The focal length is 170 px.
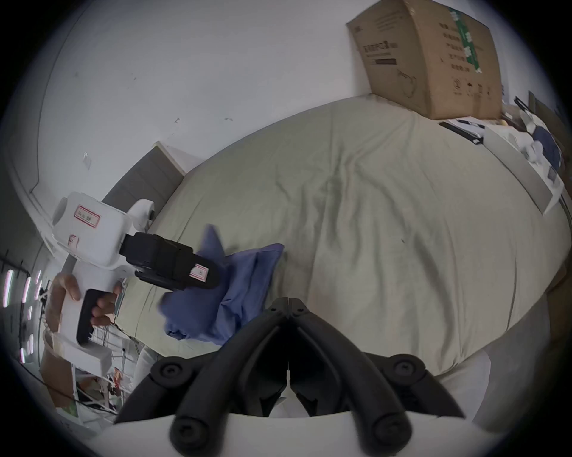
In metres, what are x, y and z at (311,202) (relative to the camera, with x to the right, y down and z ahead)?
(0.050, -0.052, 0.331)

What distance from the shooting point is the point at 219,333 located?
0.191 metres

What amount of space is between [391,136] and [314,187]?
0.930 feet

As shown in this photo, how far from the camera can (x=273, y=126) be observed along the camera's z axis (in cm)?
87.2

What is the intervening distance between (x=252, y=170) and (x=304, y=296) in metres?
0.471

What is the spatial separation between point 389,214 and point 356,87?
3.305ft

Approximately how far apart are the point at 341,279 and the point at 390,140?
1.289ft

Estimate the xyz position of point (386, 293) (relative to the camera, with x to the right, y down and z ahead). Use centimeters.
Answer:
(12.5, 8.0, 17.6)

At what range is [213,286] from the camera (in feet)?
0.631

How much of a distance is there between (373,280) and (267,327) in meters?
0.173

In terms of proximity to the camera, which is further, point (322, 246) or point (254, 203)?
point (254, 203)

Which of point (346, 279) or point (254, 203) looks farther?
point (254, 203)

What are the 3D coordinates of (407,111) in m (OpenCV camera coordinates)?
(0.472, -0.457, 0.437)

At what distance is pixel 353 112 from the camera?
0.572 m

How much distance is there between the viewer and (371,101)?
61.6cm

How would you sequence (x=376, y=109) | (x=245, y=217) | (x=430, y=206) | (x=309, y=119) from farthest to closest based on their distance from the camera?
1. (x=309, y=119)
2. (x=376, y=109)
3. (x=245, y=217)
4. (x=430, y=206)

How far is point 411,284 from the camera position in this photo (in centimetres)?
16.7

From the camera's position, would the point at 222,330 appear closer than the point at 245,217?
Yes

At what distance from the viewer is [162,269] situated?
0.472ft

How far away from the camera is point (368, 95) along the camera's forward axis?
703 millimetres

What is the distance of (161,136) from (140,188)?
48.2 cm

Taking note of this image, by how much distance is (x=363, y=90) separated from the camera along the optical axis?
29.05 inches

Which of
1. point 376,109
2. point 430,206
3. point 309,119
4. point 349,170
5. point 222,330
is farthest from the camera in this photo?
point 309,119
